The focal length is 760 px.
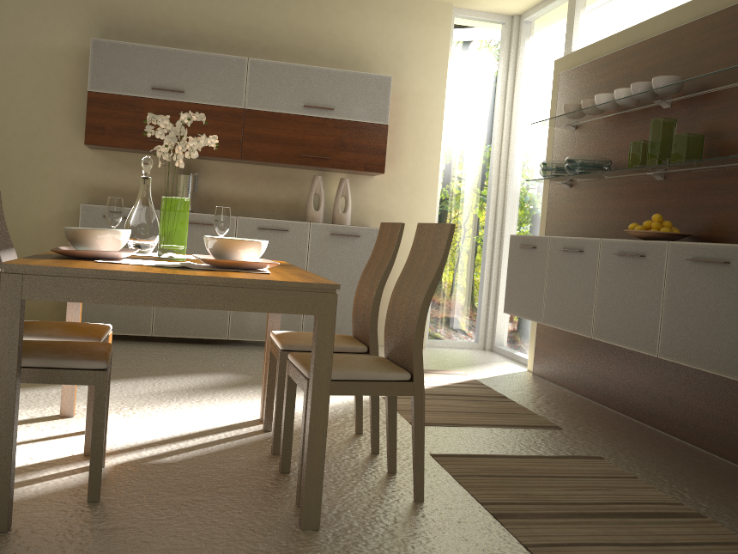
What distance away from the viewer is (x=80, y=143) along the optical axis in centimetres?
591

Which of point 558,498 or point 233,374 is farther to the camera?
point 233,374

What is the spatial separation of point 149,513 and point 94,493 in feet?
0.68

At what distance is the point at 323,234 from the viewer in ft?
19.9

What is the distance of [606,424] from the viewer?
4.30 meters

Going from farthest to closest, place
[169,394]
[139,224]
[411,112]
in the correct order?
[411,112] → [169,394] → [139,224]

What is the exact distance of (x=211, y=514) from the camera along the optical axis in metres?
2.50

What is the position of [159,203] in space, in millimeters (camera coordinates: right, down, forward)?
(-1688, -593, 6082)

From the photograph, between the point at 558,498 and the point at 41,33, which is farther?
the point at 41,33

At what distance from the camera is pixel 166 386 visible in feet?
14.3

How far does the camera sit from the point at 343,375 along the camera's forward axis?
2644mm

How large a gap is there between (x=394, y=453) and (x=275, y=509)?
0.66 meters

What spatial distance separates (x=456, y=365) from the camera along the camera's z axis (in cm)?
593

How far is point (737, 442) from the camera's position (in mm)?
3660

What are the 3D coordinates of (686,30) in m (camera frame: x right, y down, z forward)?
(1.75, -1.36, 4.22)

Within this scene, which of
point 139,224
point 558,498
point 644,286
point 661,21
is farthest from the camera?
point 661,21

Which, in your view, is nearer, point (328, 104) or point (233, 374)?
point (233, 374)

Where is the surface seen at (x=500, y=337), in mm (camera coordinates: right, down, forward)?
(1165, 531, 6767)

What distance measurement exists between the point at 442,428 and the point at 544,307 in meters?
1.38

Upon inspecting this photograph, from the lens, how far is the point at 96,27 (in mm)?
5875

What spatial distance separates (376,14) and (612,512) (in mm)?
4772

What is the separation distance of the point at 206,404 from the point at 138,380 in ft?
2.26

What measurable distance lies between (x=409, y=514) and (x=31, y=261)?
150 cm
